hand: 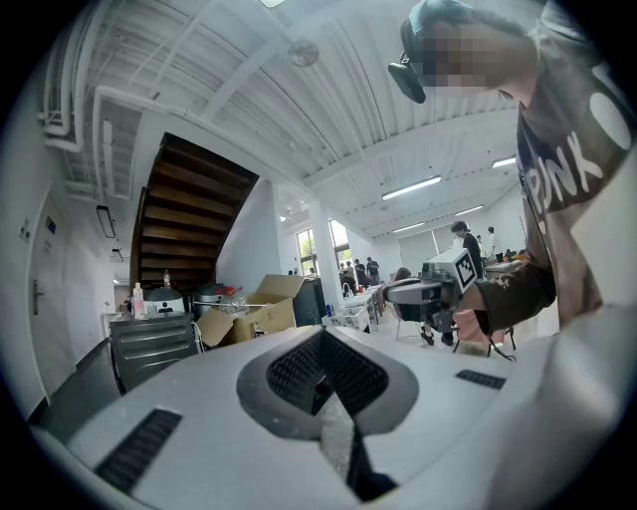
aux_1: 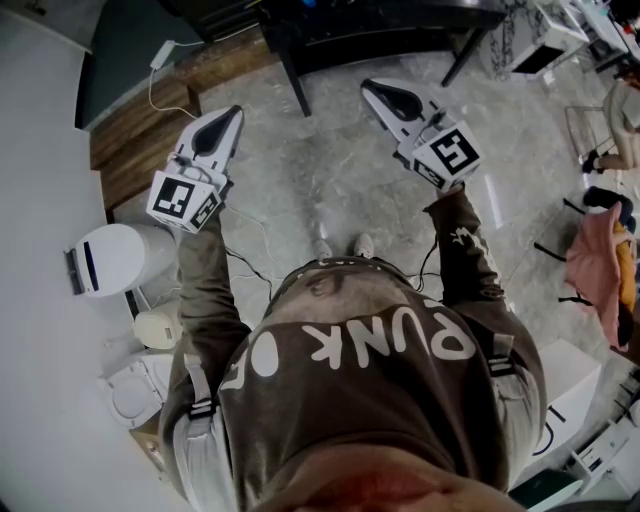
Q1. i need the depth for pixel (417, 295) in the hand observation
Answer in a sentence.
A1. It's about 0.24 m away.

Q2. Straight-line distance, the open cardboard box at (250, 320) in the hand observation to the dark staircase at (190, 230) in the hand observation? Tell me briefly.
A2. Roughly 1.77 m in a straight line.

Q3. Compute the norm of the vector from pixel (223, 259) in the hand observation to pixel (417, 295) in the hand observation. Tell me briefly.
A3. approx 2.84 m

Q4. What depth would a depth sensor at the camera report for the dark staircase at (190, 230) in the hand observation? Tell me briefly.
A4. Maybe 1.75 m.

